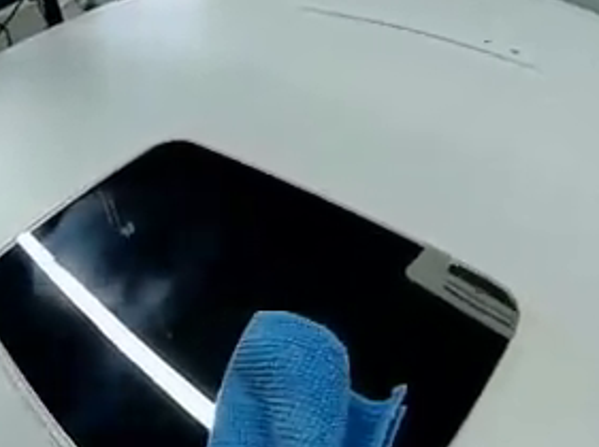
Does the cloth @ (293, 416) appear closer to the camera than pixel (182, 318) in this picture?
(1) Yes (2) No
1
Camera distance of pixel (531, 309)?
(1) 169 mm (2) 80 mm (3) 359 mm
1
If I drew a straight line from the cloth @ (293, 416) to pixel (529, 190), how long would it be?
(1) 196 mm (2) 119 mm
1
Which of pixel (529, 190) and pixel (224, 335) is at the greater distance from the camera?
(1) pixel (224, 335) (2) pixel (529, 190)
2
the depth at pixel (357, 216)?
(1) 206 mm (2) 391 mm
1
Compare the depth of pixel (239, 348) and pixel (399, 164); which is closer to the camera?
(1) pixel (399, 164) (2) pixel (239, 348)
2
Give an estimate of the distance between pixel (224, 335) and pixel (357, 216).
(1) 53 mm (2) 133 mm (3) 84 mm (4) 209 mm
3
